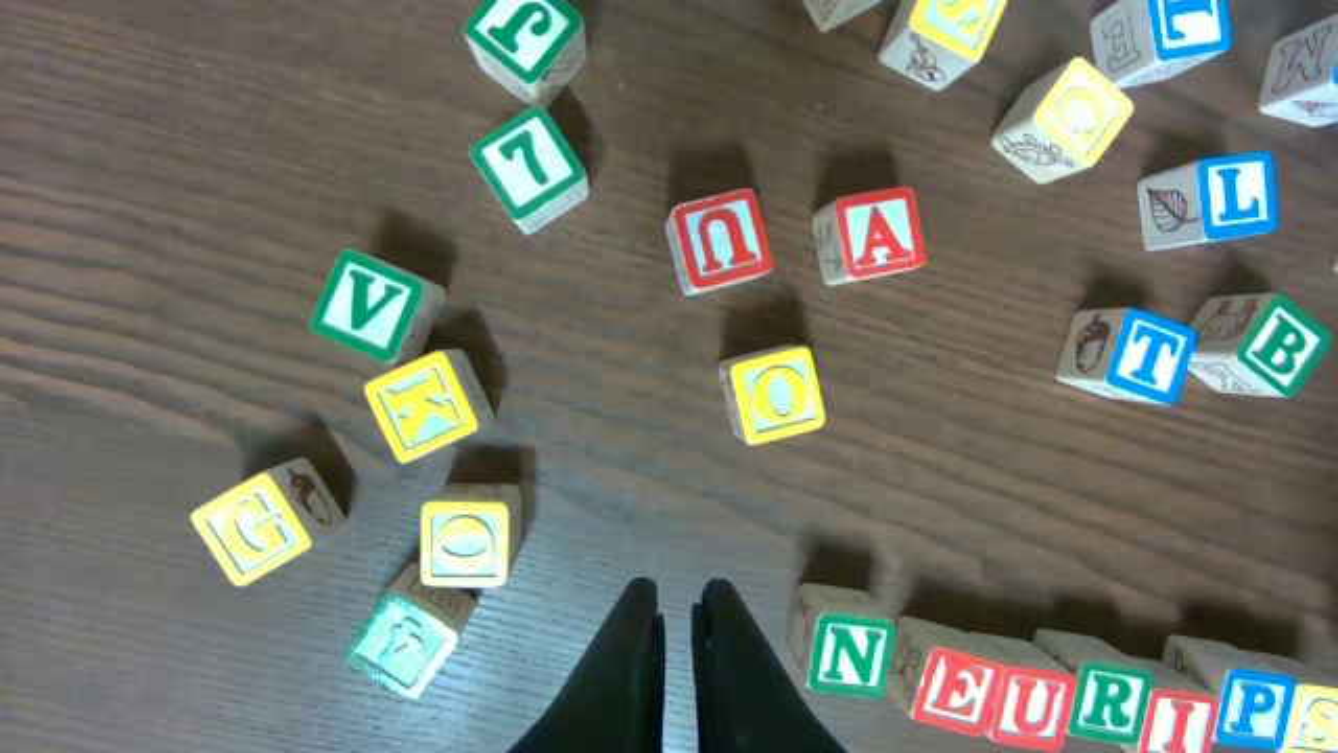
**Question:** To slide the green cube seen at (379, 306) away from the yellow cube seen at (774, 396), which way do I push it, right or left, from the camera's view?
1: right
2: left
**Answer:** 2

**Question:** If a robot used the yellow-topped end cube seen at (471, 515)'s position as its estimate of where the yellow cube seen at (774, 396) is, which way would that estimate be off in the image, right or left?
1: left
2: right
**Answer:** 1

